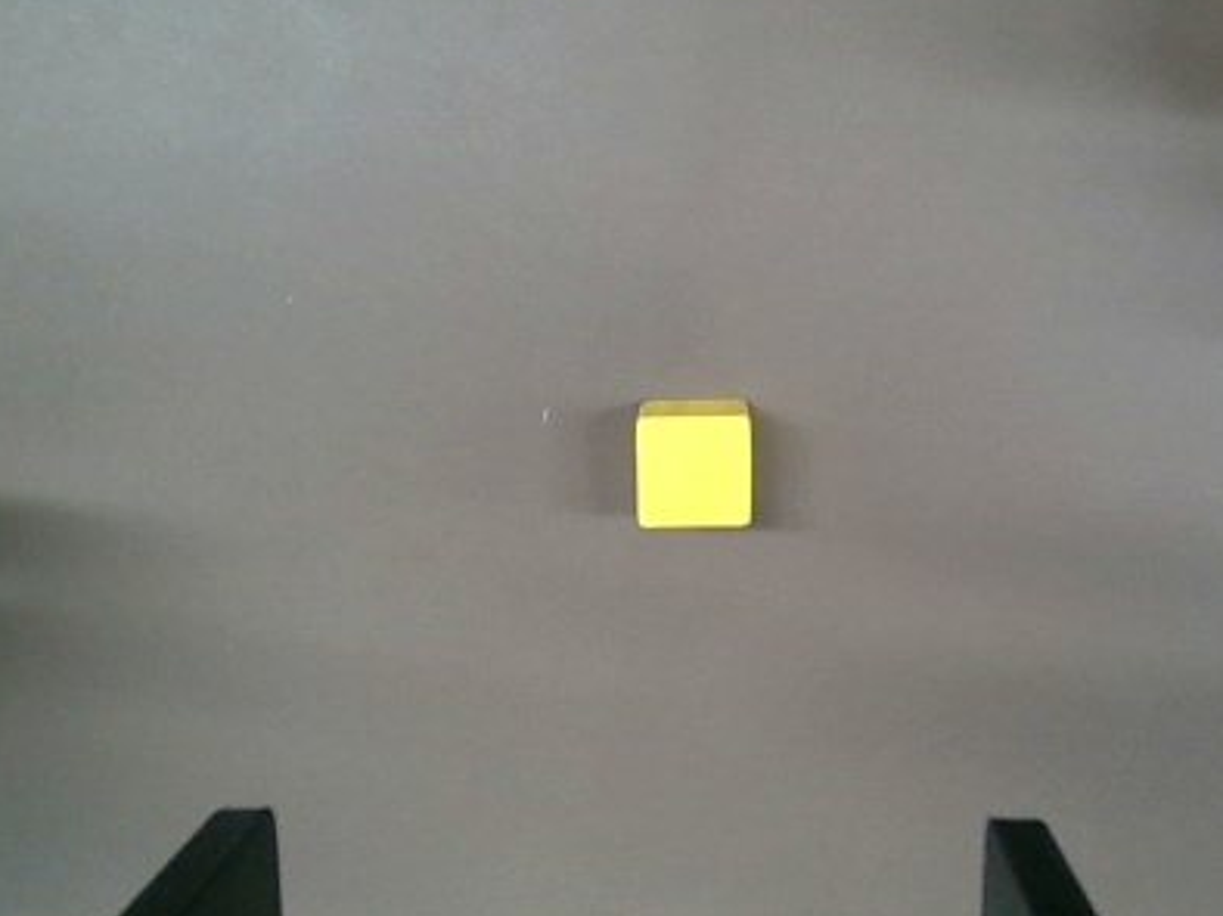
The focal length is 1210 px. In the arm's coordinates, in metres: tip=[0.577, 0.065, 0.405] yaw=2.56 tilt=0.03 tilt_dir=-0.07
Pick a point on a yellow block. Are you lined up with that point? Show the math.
Yellow block: at (696, 445)
Where the gripper would land: (708, 442)
Error right in the picture: about -0.005 m
Error up in the picture: about -0.001 m
Picture right, in the arm's axes = (cos(yaw), sin(yaw)) = (cos(2.56), sin(2.56)) = (-0.836, 0.549)
Picture up, in the arm's axes = (-sin(yaw), cos(yaw)) = (-0.549, -0.836)
Move = error right * picture right + error up * picture up = -0.005 * (-0.836, 0.549) + (-0.001) * (-0.549, -0.836) = (0.005, -0.002) m
New position = tip + move = (0.577, 0.065) + (0.005, -0.002) = (0.582, 0.063) m
Distance to move = sqrt(0.005^2 + (-0.002)^2) = 0.005 m
Lined up (within 0.02 m)? 0.005 < 0.02, so yes
